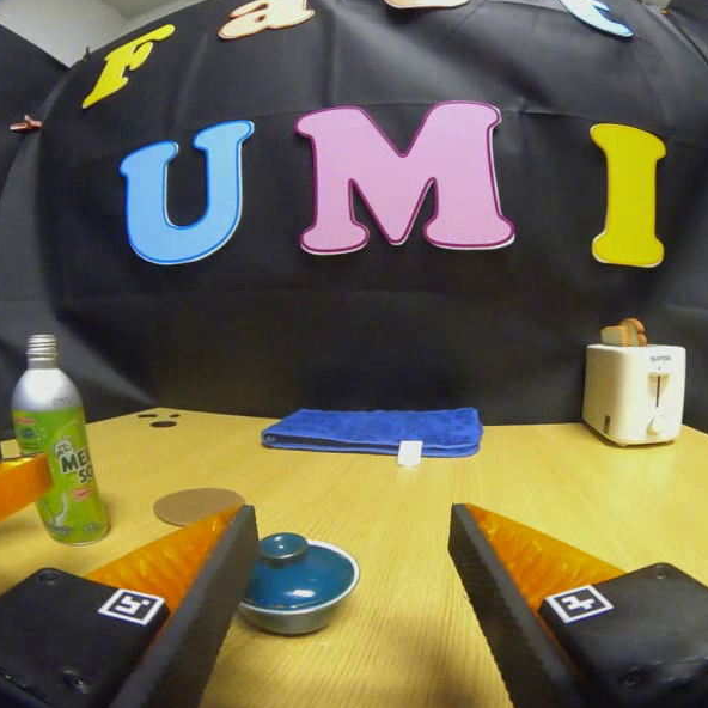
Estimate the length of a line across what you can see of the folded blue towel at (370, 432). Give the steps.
Real size ≈ 35.1 cm
Edge pixels: (262, 432), (482, 432)
Size in the image = 482 − 262 = 220 px
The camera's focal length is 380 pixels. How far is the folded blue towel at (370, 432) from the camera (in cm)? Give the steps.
Distance = focal length × real size ÷ size in the image = 380 × 35.1 ÷ 220 = 60.6 cm
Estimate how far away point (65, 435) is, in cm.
21.8
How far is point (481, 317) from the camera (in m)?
0.65
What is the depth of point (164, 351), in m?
0.80
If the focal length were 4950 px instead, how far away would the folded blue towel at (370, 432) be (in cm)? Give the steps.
Distance = focal length × real size ÷ size in the image = 4950 × 35.1 ÷ 220 = 789.8 cm
